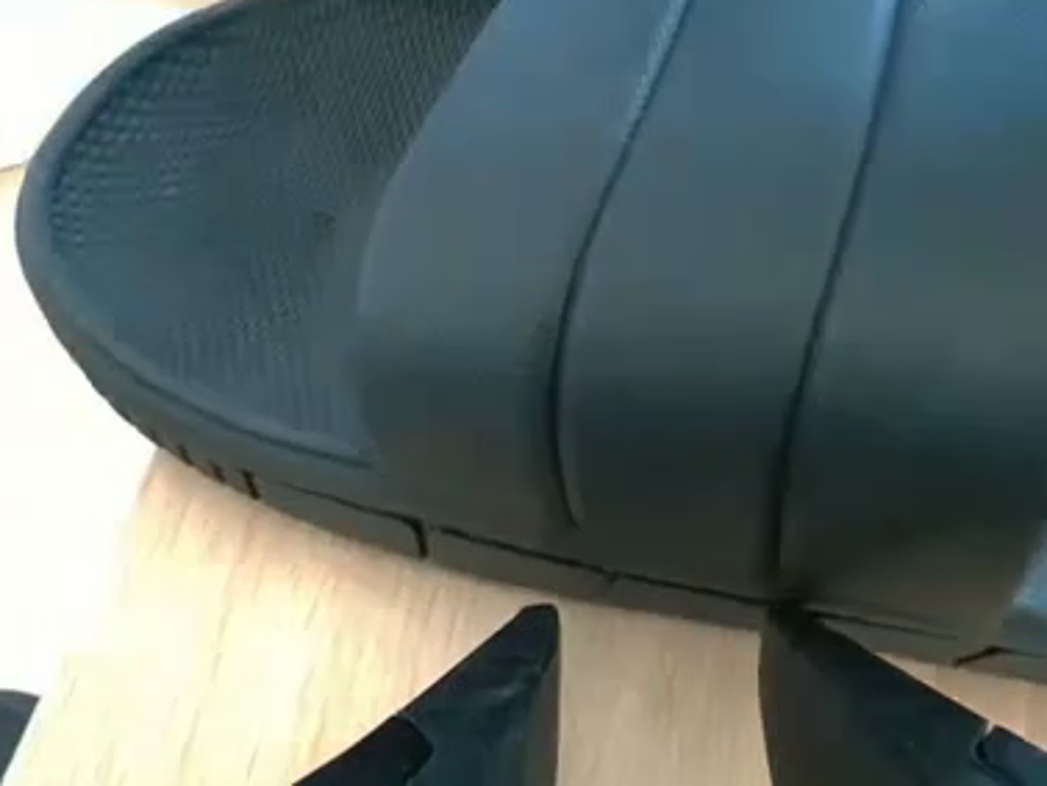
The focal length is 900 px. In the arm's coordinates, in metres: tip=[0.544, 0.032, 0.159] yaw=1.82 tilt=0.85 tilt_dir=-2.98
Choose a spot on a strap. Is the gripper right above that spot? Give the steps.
Strap: at (784, 293)
Going straight down, the gripper lands at: (627, 696)
Error right in the image ≈ 0.008 m
Error up in the image ≈ 0.022 m
Image right, in the arm's axes = (cos(yaw), sin(yaw)) = (cos(1.82), sin(1.82)) = (-0.247, 0.969)
Image up, in the arm's axes = (-sin(yaw), cos(yaw)) = (-0.969, -0.247)
Move = error right × image right + error up × image up = 0.008 × (-0.247, 0.969) + 0.022 × (-0.969, -0.247) = (-0.023, 0.002) m
Target = tip + move = (0.544, 0.032) + (-0.023, 0.002) = (0.521, 0.034) m
Length of the move = √((-0.023)² + 0.002²) = 0.023 m
Lined up (within 0.02 m)? 0.023 ≥ 0.02, so no
